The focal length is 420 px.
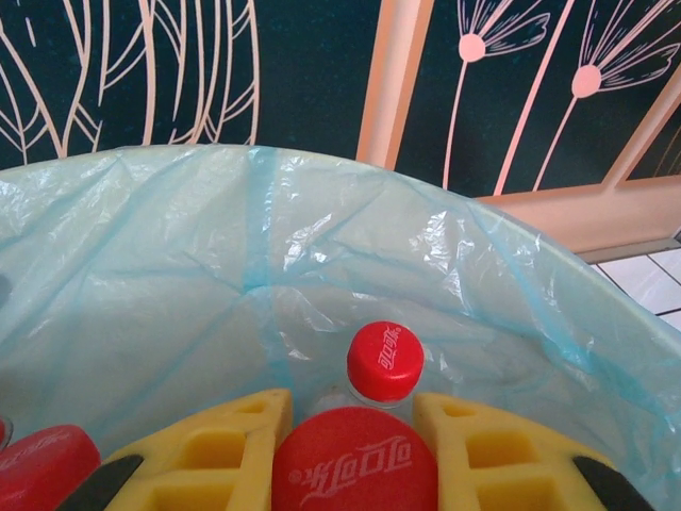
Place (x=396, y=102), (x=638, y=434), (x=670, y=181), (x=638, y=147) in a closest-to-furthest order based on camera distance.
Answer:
1. (x=638, y=434)
2. (x=396, y=102)
3. (x=638, y=147)
4. (x=670, y=181)

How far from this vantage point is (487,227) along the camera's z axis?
5.70 inches

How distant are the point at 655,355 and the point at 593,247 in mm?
615

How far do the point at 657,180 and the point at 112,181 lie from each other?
0.678m

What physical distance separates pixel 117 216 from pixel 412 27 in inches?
10.76

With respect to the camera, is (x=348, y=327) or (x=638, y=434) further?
(x=348, y=327)

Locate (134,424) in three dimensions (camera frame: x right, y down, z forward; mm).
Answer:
(-92, 75, 188)

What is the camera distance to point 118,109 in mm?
301

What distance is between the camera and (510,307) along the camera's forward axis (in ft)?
0.459

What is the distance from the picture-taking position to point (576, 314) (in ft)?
0.417

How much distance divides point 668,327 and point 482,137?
0.345 meters

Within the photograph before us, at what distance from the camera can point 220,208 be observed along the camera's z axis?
0.164 meters

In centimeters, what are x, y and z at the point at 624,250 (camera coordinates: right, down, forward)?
(43.8, -1.1, 63.9)

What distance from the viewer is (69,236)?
15.2 centimetres

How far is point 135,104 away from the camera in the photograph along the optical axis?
0.303m

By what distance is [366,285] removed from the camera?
0.174 metres
